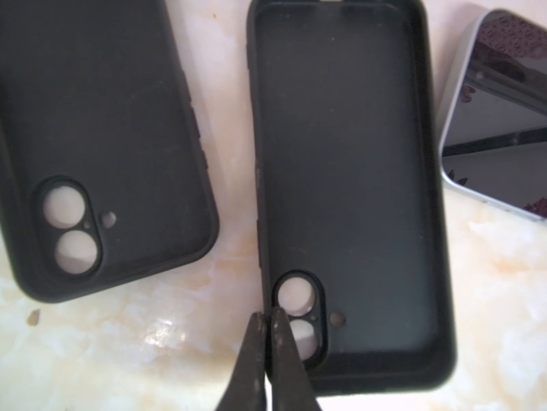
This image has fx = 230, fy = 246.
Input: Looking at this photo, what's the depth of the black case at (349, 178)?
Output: about 0.099 m
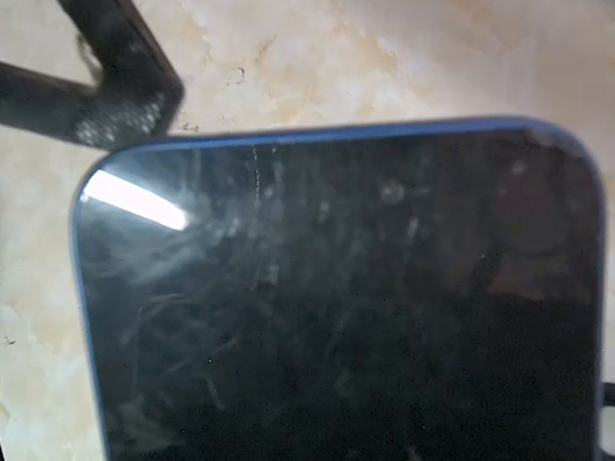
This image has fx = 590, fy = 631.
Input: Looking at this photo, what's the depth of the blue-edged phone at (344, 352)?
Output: about 0.079 m
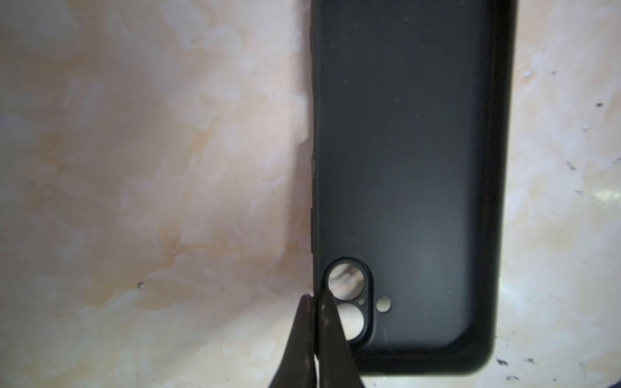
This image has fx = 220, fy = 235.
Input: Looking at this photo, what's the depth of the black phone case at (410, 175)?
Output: about 0.098 m
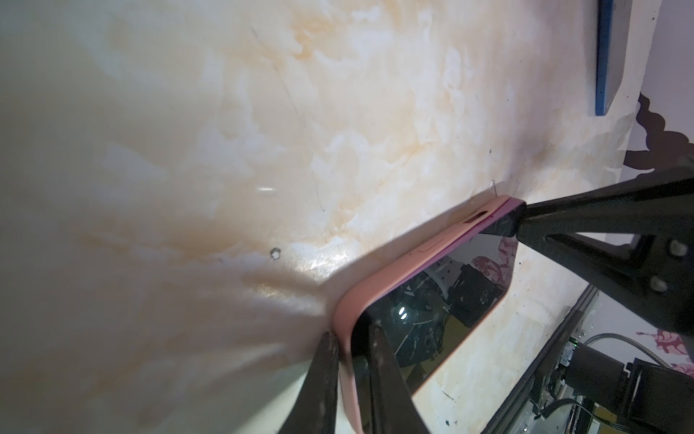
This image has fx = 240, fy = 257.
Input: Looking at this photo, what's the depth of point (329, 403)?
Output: about 0.064 m
